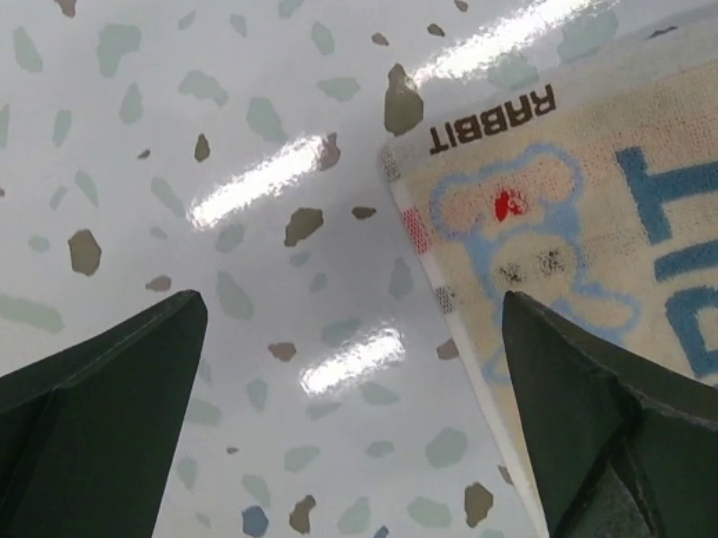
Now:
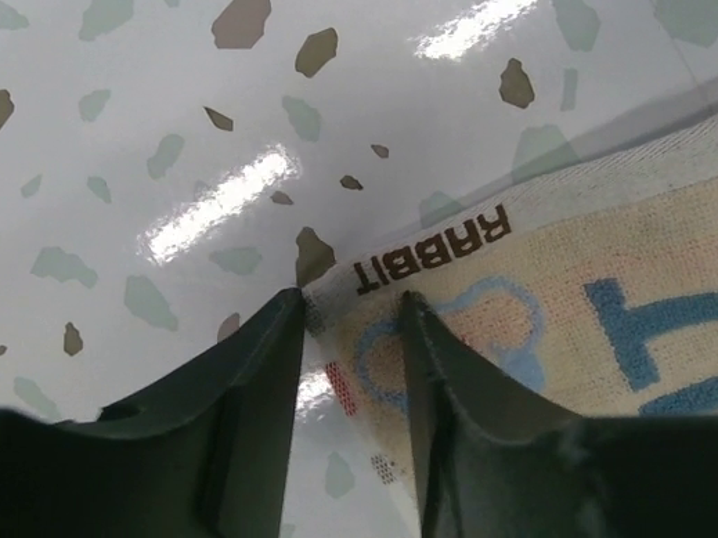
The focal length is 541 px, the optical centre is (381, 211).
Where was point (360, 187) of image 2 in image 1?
[442, 34]
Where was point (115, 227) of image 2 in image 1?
[247, 56]
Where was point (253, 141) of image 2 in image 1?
out of view
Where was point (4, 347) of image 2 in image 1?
[148, 151]
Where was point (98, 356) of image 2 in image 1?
[220, 163]
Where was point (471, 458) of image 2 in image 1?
on the gripper
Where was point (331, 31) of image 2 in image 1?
out of view
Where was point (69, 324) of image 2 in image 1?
[201, 135]
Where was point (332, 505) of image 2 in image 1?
[393, 305]
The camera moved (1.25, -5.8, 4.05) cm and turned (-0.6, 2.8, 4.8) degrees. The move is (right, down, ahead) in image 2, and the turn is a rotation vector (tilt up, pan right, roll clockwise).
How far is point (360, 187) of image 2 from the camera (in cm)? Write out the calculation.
Same point in image 1: (442, 34)
Lens distortion: small
Corrected for the turn = (442, 34) rotated by (0.6, -2.8, -4.8) degrees = (400, 25)
Shift in y = 25 − 187 = -162 px
Pixels from centre = 25 − 211 = -186 px
Depth = (focal length × move down − pixels from centre × move ahead) ÷ shift = (541 × (-5.8) − (-186) × 4.05) ÷ (-162) = (-3137.8 − (-753.3)) ÷ (-162) = -2384.5 ÷ (-162) = 14.7 cm
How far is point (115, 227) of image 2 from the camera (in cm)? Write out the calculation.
Same point in image 1: (247, 56)
Lens distortion: small
Corrected for the turn = (247, 56) rotated by (0.6, -2.8, -4.8) degrees = (205, 61)
Shift in y = 61 − 227 = -166 px
Pixels from centre = 61 − 211 = -150 px
Depth = (focal length × move down − pixels from centre × move ahead) ÷ shift = (541 × (-5.8) − (-150) × 4.05) ÷ (-166) = (-3137.8 − (-607.5)) ÷ (-166) = -2530.3 ÷ (-166) = 15.2 cm
